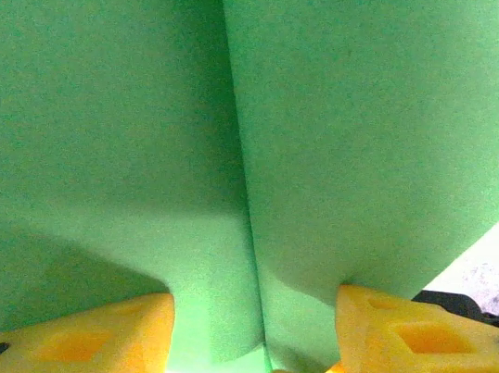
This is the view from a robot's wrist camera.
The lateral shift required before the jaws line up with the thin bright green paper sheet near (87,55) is 2.4 centimetres left.
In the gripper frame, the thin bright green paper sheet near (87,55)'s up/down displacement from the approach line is 6.4 centimetres up.
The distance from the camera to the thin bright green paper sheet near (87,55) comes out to 5.3 centimetres.
